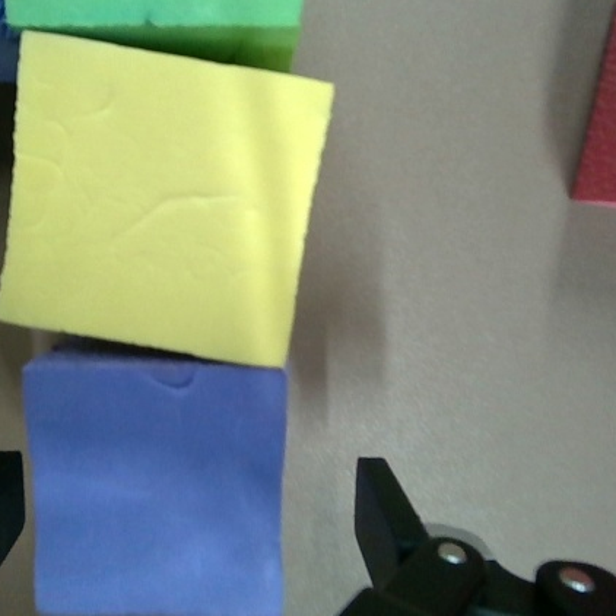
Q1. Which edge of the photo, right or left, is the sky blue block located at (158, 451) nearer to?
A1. left

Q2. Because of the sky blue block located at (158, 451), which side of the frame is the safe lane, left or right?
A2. right

